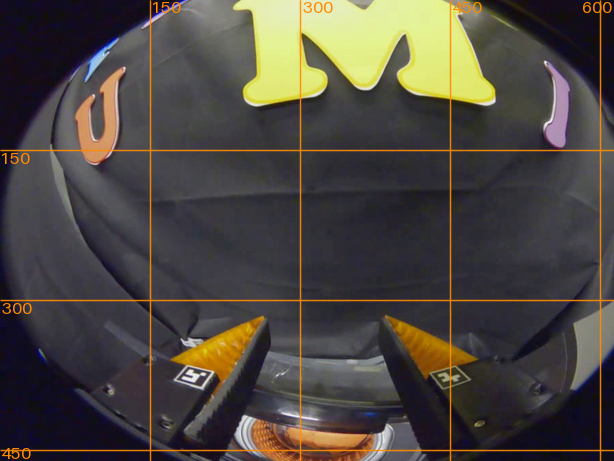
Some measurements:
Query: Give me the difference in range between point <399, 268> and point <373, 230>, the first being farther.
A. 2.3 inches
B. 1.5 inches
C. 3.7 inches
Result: A
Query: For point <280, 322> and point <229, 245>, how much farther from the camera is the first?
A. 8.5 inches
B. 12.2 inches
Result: A
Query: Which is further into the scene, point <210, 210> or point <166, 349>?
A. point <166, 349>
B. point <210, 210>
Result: A
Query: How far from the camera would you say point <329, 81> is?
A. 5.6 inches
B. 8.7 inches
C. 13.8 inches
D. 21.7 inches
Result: B
